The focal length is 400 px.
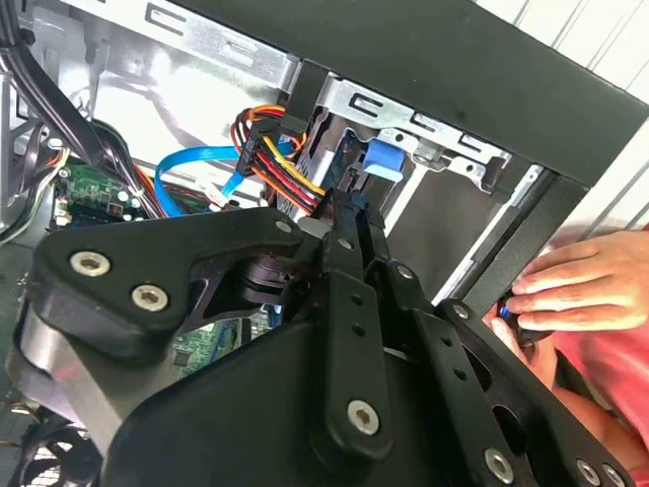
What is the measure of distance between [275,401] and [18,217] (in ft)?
1.08

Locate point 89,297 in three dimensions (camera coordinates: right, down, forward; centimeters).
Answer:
(-3.7, 0.9, 6.3)

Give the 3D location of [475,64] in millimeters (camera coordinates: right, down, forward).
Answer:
(51, -60, 134)

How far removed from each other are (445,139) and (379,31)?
48 millimetres

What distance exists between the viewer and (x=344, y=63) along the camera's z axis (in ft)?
0.43

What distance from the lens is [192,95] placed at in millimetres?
293

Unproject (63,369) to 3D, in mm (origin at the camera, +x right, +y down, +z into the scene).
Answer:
(-43, 21, 66)

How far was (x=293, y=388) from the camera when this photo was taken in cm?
7.1

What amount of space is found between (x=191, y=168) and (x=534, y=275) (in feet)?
1.11

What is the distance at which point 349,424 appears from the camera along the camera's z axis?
0.198 ft

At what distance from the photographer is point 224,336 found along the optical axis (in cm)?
38.5

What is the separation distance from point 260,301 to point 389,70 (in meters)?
0.09

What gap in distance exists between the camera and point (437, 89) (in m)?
0.14

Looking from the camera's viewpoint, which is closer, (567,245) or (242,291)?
(242,291)

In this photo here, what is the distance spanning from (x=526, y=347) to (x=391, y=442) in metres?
0.43

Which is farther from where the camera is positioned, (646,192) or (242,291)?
(646,192)

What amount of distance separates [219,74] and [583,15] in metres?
0.27

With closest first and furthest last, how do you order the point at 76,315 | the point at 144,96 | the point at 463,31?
the point at 76,315 → the point at 463,31 → the point at 144,96

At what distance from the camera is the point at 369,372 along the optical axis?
0.07m

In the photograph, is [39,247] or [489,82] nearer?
[39,247]

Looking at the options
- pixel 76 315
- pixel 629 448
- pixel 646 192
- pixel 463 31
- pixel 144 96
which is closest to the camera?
pixel 76 315

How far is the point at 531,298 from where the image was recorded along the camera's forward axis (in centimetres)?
39.4

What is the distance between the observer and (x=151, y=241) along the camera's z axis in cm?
8.0
